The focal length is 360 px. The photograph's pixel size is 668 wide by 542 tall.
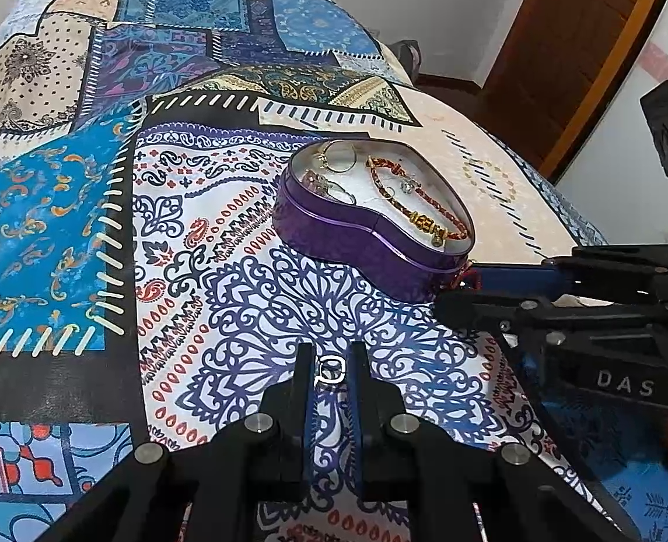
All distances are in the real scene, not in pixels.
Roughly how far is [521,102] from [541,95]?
154mm

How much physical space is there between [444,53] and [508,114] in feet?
1.693

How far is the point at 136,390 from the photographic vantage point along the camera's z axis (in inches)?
4.70

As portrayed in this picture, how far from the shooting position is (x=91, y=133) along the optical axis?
202 millimetres

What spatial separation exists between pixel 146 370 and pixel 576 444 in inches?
7.49

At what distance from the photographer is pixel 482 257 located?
21.6cm

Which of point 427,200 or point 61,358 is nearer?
point 61,358

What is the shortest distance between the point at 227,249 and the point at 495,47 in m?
2.316

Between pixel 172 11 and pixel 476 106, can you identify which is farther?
pixel 476 106

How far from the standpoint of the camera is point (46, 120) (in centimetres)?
31.4

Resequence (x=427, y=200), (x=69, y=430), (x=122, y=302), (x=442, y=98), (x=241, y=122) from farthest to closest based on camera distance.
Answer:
(x=442, y=98) > (x=241, y=122) > (x=427, y=200) > (x=122, y=302) > (x=69, y=430)

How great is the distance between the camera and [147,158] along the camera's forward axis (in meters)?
0.177

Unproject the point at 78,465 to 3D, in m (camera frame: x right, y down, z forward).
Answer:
(-0.091, 0.070, 0.089)

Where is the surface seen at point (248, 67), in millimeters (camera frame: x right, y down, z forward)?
(-74, -176, 268)

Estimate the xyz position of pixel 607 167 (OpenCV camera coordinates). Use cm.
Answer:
(88.6, -33.0, 87.8)

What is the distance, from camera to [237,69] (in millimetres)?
261

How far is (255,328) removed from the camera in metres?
0.141

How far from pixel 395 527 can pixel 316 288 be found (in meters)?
0.109

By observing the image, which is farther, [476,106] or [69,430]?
[476,106]

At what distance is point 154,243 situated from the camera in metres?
0.165

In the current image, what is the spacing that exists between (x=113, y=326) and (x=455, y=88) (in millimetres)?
2325

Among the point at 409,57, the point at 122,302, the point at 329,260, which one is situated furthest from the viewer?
the point at 409,57

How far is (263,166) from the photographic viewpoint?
206mm
